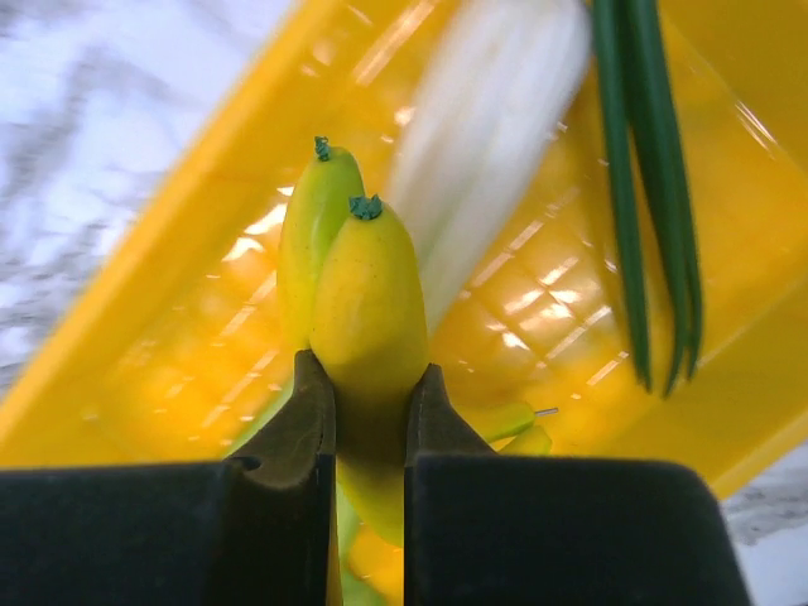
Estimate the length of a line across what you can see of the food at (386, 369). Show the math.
Actual size: about 2.2 cm
Endpoints: (330, 377), (425, 365)
Size in the image = sqrt((425 - 330)^2 + (377 - 365)^2) = 96 px
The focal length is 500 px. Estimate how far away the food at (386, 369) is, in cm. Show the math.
Depth = focal length * actual size / size in the image = 500 * 2.2 / 96 = 11.5 cm
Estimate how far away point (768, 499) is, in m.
0.268
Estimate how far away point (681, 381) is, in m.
0.247
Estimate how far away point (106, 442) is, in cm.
27.0
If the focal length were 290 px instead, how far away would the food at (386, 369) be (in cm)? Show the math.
Depth = focal length * actual size / size in the image = 290 * 2.2 / 96 = 6.6 cm
